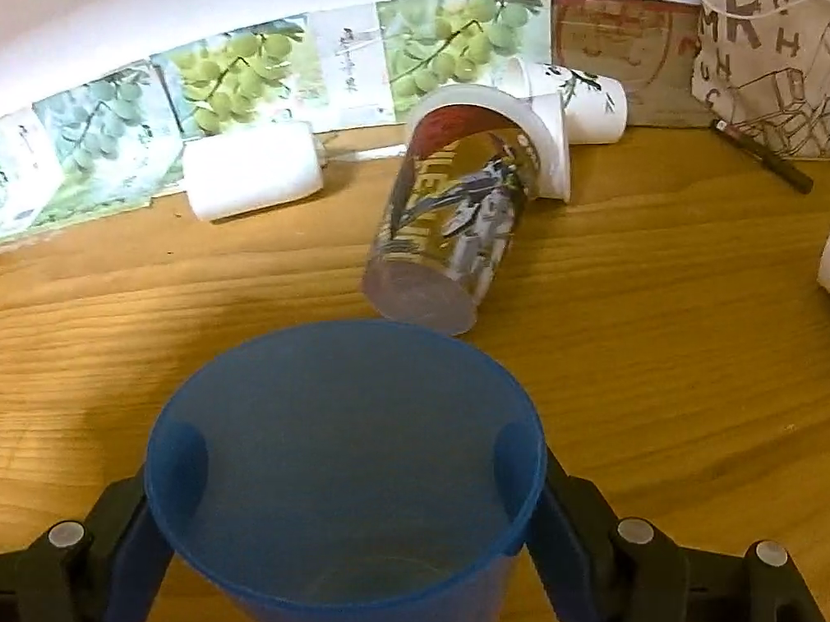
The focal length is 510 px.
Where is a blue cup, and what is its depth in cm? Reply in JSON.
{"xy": [346, 505], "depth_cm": 11.7}
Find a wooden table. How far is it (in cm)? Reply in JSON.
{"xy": [675, 374], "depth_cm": 20.1}
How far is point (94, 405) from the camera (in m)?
0.25
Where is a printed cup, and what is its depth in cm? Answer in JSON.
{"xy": [449, 226], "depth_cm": 21.1}
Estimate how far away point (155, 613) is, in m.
0.16
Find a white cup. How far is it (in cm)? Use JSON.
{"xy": [255, 181], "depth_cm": 33.0}
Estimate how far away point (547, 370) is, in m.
0.22
